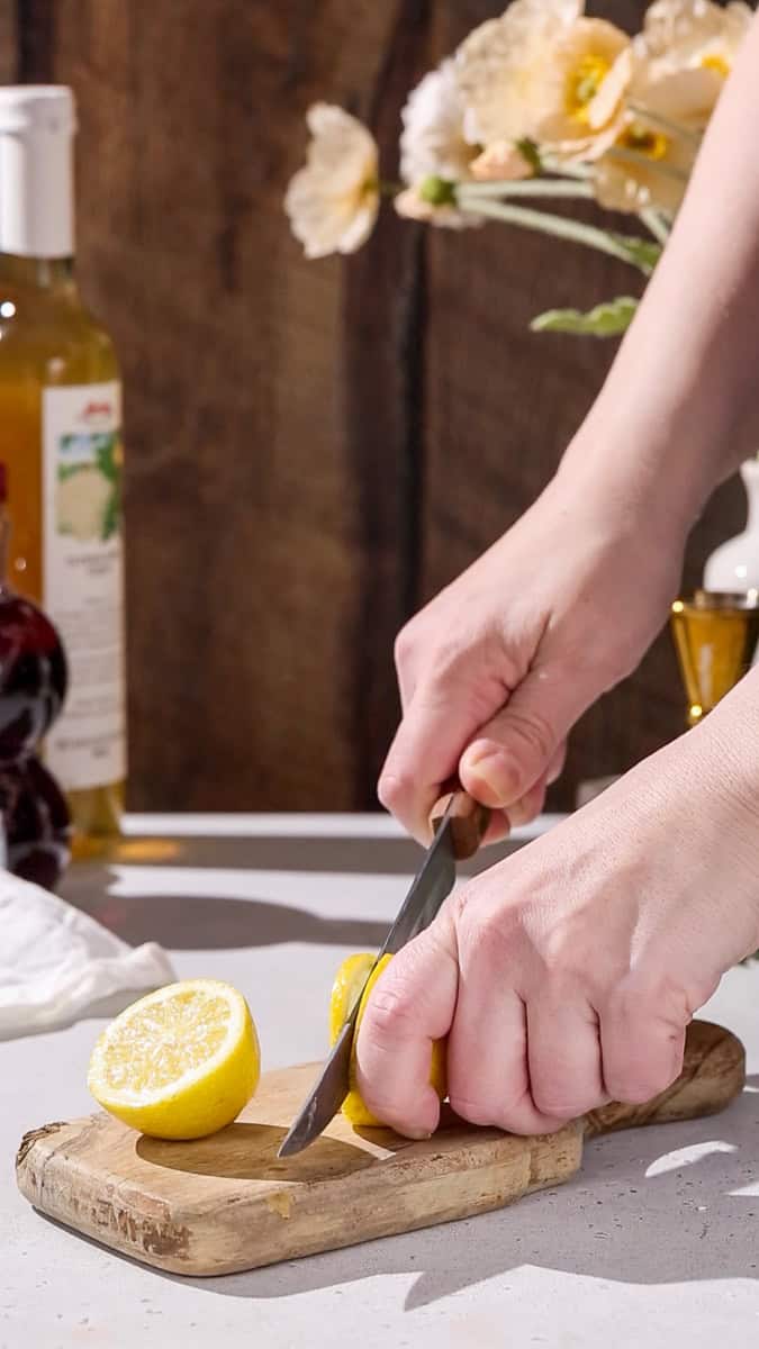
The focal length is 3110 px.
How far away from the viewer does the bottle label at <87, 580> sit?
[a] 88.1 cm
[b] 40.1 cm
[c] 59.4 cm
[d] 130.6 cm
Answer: d
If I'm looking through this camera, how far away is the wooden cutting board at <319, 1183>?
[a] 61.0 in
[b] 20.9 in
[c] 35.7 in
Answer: c
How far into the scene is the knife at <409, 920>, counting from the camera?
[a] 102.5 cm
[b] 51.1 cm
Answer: a
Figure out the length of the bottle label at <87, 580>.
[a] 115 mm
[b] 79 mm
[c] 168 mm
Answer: c
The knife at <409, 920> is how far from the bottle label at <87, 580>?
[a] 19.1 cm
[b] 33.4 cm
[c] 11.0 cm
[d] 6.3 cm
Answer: b
